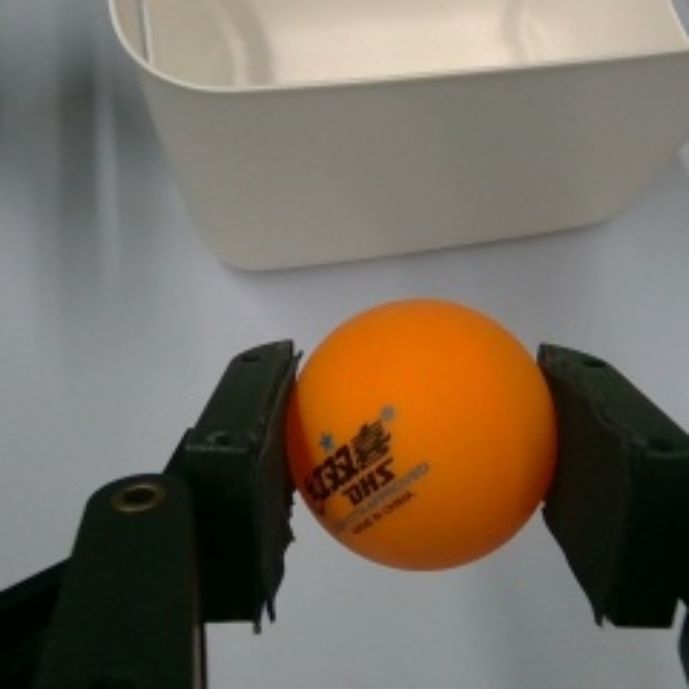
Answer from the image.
The span of the orange ball near (423, 411) from edge to edge is 1.5 inches.
